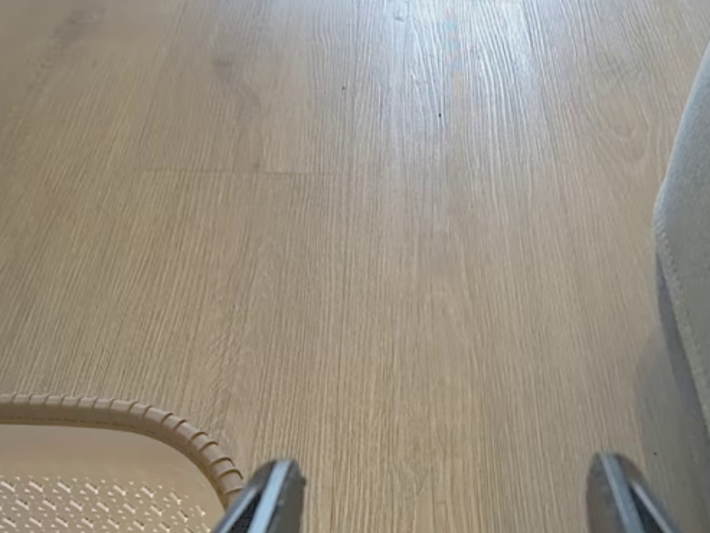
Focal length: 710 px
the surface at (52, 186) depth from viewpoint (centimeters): 62.5
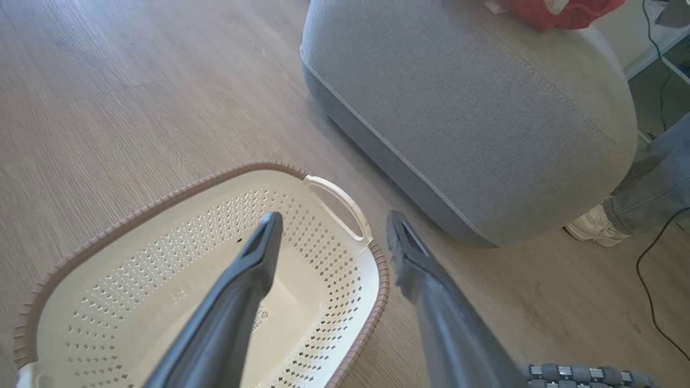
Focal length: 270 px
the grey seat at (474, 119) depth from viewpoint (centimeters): 37.5
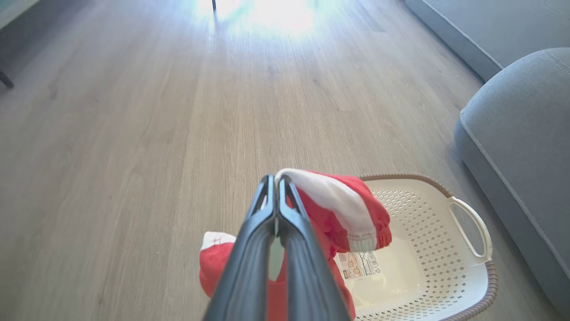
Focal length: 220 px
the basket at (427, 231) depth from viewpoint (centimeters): 43.4
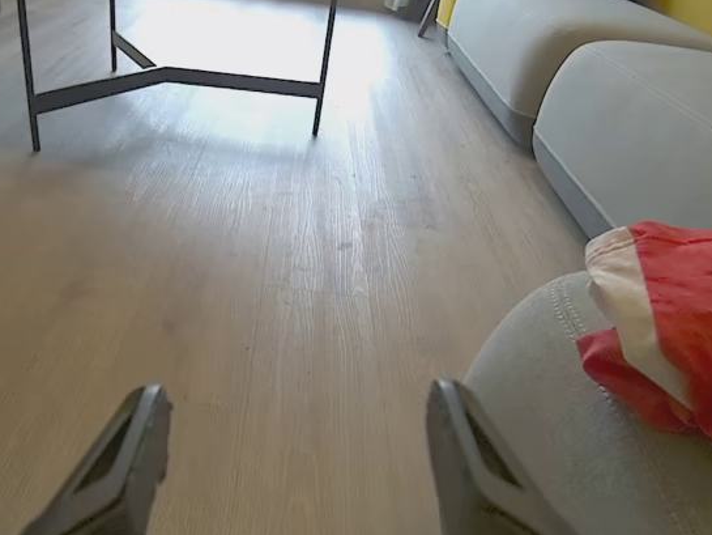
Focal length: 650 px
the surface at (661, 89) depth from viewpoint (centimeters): 117.8
